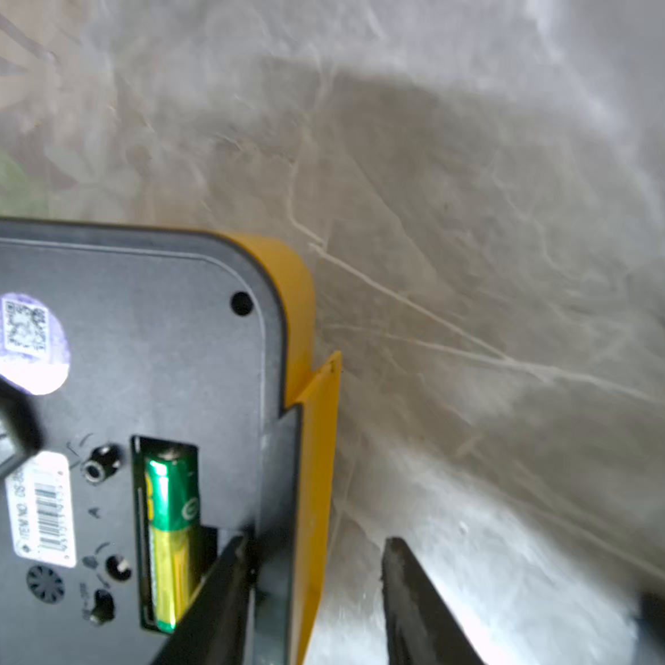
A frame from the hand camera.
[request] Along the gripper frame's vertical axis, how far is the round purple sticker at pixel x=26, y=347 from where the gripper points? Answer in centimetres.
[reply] up: 4.6 centimetres
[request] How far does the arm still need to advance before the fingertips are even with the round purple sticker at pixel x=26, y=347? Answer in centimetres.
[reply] 1.6 centimetres
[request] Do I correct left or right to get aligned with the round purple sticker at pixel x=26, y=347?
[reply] left
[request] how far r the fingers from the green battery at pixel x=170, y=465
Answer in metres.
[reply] 0.042 metres
